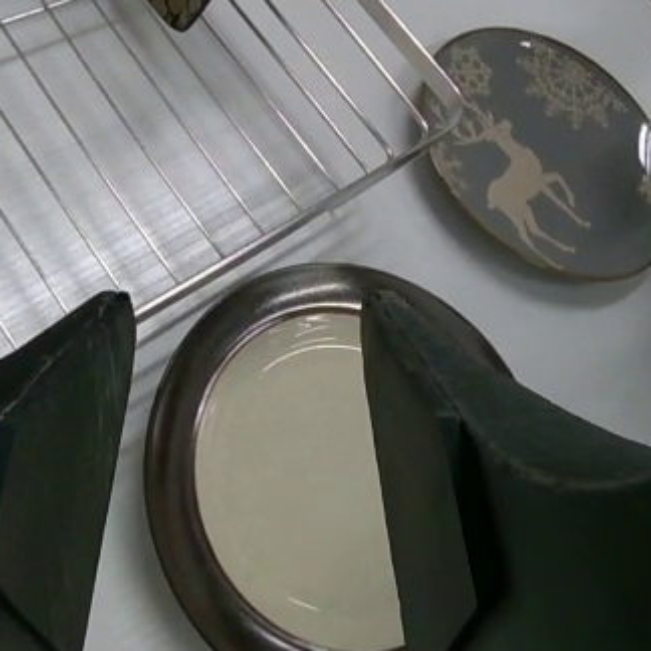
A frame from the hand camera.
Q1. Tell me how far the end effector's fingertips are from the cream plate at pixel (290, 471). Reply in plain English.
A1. 11 inches from the fingertips.

